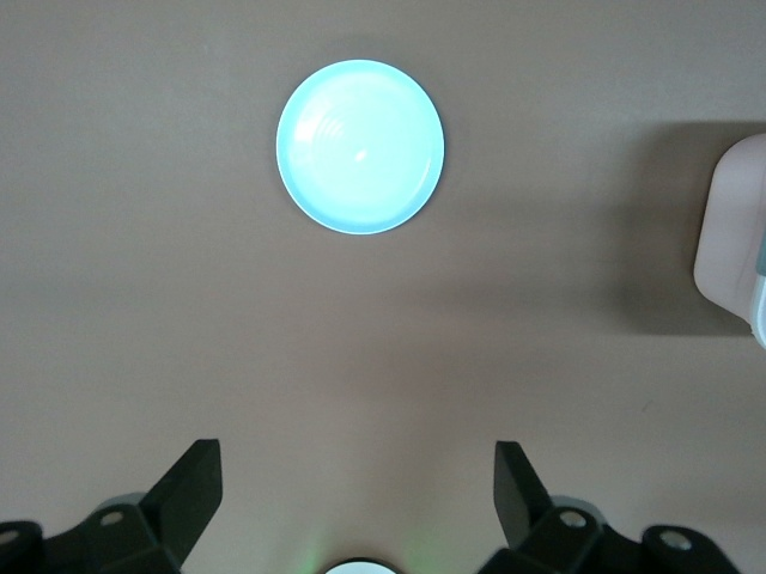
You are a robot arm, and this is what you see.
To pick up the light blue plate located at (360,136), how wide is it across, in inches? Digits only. 7.3
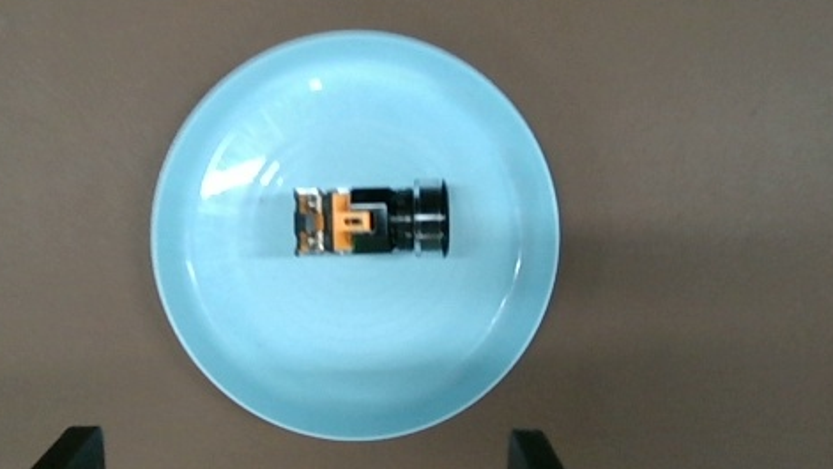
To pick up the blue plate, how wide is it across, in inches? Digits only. 7.4
